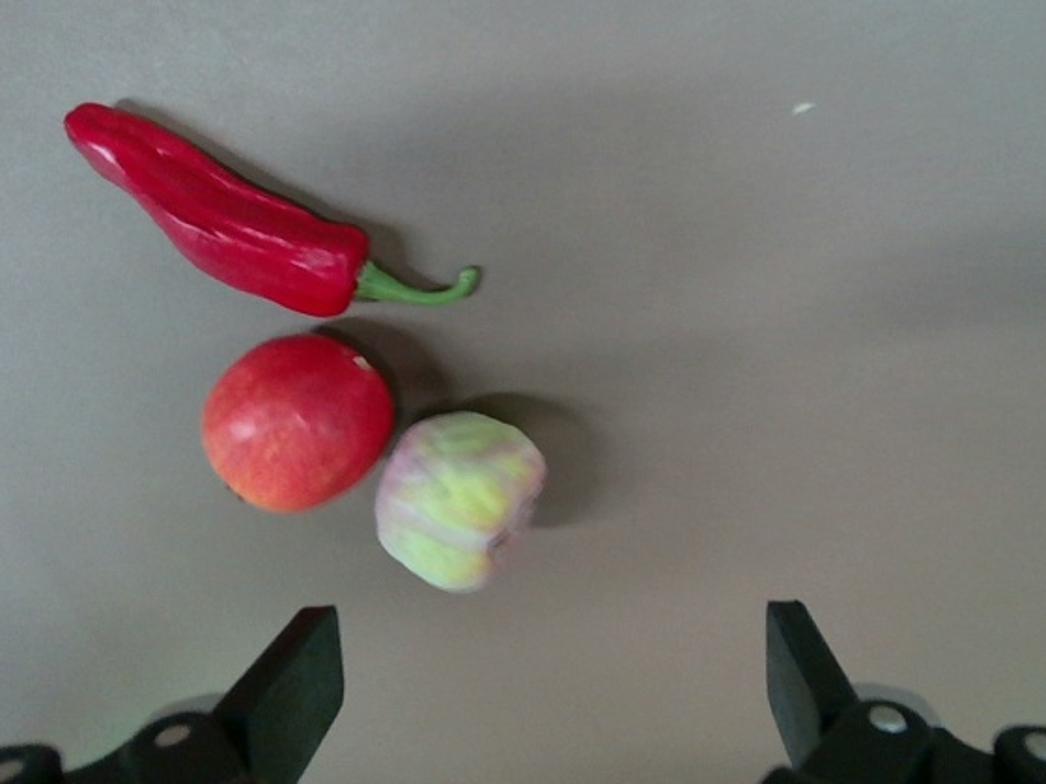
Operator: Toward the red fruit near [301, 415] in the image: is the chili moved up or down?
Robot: Down
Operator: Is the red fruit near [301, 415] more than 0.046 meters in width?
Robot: Yes
